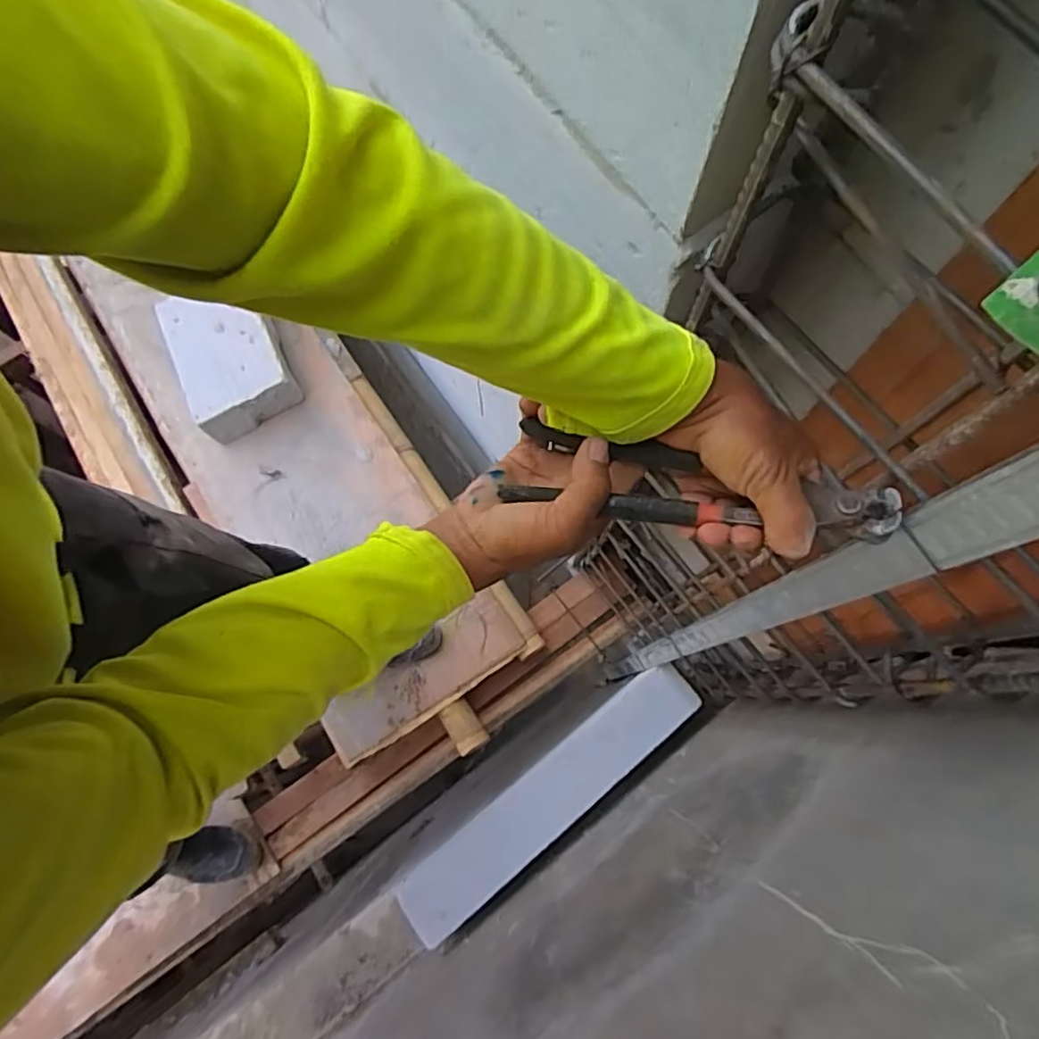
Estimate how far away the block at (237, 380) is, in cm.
134.9
